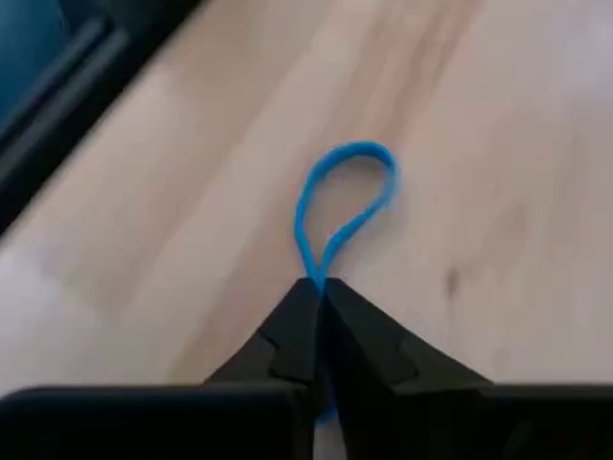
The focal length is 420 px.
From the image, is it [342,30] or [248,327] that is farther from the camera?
[342,30]

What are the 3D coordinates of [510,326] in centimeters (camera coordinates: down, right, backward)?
(2.4, 5.0, -10.5)

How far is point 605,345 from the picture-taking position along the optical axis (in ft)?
0.34

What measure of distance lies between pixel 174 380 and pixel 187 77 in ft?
0.31

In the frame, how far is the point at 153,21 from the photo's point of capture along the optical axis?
0.14 m

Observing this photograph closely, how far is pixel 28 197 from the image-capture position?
12.3 cm

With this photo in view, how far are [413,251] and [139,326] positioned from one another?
0.07 metres

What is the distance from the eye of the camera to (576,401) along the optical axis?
0.114ft

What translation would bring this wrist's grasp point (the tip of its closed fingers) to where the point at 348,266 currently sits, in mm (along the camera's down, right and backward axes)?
(-8, 6, -2)

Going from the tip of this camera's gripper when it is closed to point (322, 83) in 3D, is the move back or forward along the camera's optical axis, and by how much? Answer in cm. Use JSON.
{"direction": "forward", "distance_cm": 2.4}

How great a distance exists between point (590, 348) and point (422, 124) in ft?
0.24

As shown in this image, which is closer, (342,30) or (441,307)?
(441,307)

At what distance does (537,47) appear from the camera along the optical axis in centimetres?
13.7

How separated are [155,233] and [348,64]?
0.08m

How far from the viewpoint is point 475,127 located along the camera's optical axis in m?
0.13

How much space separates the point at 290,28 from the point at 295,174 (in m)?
0.06

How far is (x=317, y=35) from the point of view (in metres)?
0.14

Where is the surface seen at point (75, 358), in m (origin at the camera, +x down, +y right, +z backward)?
(0.033, -0.059, -0.103)

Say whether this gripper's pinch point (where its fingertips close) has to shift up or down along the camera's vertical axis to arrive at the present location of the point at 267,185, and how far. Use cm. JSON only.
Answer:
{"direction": "up", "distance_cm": 3.1}

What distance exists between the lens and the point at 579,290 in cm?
10.8

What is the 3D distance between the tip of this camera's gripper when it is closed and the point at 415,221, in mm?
33

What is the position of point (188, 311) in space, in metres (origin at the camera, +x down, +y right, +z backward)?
(0.021, -0.031, -0.108)

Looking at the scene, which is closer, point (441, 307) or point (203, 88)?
point (441, 307)

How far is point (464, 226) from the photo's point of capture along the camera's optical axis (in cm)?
11.5

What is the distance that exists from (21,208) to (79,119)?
0.04 m
